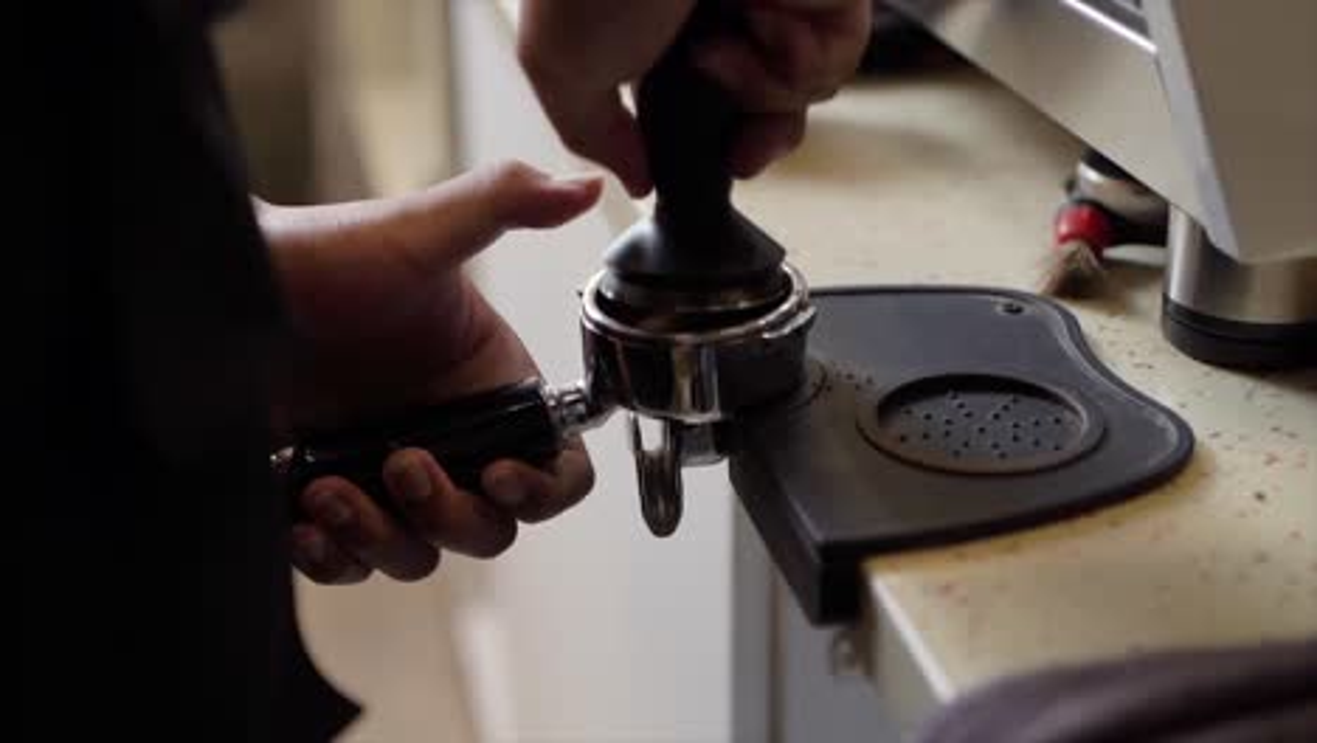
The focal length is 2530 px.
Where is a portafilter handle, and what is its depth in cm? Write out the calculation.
Pixel: (446, 437)
Edges: (274, 471), (609, 406)
Apparent size = √((609 - 274)² + (471 - 406)²) = 341 px
Real size ≈ 10.9 cm
Distance from the camera = focal length × real size / apparent size = 2530 × 10.9 / 341 = 80.9 cm
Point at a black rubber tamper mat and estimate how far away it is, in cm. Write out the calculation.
Pixel: (941, 434)
Edges: (733, 479), (1172, 412)
Apparent size = √((1172 - 733)² + (479 - 412)²) = 444 px
Real size ≈ 13.4 cm
Distance from the camera = focal length × real size / apparent size = 2530 × 13.4 / 444 = 76.4 cm
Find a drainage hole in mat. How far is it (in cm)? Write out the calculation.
Pixel: (980, 423)
Edges: (859, 415), (1098, 429)
Apparent size = √((1098 - 859)² + (429 - 415)²) = 239 px
Real size ≈ 7.3 cm
Distance from the camera = focal length × real size / apparent size = 2530 × 7.3 / 239 = 77.3 cm
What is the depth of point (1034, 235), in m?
0.925
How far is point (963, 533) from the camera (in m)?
0.714
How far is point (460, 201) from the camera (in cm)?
85.5
